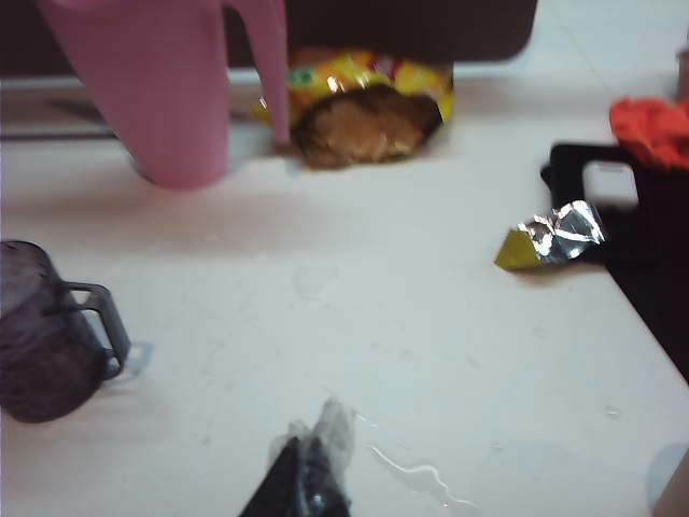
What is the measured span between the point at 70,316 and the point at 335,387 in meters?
0.178

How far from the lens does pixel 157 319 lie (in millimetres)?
393

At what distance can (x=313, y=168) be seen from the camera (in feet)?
1.749

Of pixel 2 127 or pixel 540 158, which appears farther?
pixel 2 127

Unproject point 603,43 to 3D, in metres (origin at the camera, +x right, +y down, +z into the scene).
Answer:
(0.377, -0.318, 0.733)

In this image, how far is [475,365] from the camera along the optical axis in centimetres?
34.8

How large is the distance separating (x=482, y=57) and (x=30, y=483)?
626mm

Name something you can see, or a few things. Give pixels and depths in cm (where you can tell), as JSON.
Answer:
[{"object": "cup", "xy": [43, 333], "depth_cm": 29.4}, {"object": "foil wrapper", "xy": [553, 237], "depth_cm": 40.3}, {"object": "small water spill", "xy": [415, 474]}]

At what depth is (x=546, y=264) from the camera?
0.418 metres

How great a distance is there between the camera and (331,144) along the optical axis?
54.2 centimetres

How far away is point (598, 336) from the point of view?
36.3 centimetres

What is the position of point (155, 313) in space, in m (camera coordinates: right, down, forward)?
(-0.157, 0.046, 0.396)

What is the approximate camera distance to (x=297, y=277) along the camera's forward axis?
16.49 inches

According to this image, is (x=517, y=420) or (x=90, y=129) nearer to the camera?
(x=517, y=420)

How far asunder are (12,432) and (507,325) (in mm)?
355

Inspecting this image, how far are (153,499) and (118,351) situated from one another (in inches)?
4.04

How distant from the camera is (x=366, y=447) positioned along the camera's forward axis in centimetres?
30.9

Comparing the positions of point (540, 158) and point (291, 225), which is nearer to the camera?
point (291, 225)
